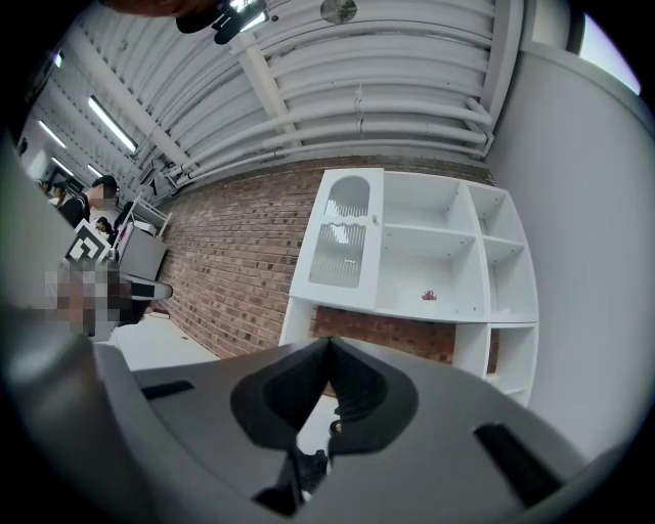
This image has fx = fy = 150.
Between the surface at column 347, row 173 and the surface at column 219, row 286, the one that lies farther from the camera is the surface at column 219, row 286.
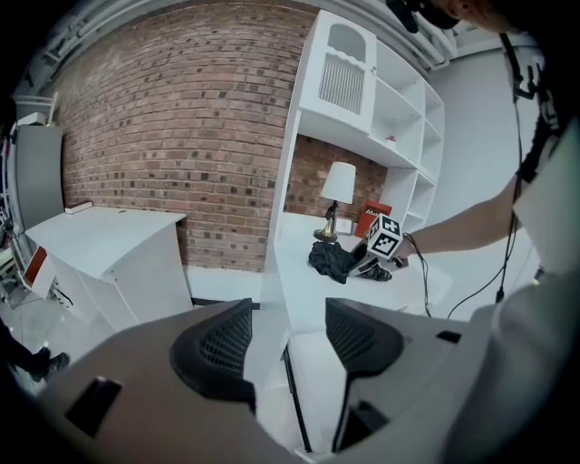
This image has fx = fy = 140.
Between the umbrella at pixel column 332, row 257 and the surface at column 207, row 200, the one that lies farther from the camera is the surface at column 207, row 200.
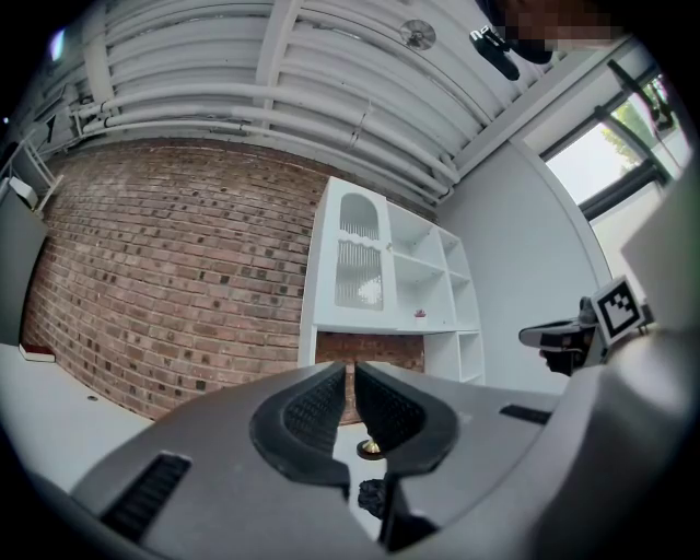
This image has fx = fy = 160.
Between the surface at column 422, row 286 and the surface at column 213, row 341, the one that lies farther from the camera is the surface at column 422, row 286.
